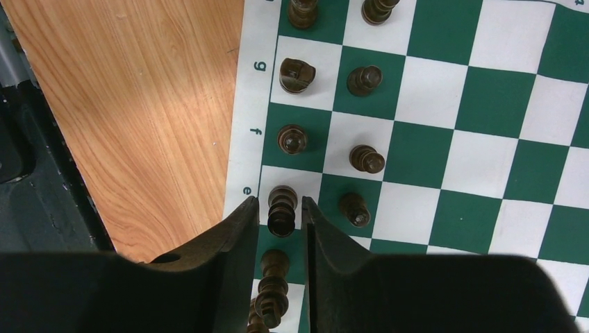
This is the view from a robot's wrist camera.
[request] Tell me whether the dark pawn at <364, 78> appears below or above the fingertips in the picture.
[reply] The dark pawn at <364, 78> appears above the fingertips in the picture.
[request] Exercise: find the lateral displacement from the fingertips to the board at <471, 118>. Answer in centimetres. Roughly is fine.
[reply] The lateral offset of the board at <471, 118> from the gripper fingertips is 11 centimetres right.
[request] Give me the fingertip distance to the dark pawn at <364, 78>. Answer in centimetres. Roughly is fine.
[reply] Straight-line range from the fingertips to the dark pawn at <364, 78>: 7 centimetres.
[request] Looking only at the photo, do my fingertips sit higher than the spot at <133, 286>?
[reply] Yes.
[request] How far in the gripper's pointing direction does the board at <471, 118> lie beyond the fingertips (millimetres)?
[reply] Ignoring sideways offset, the board at <471, 118> is ahead of the fingertips along the gripper's axis by 53 millimetres.
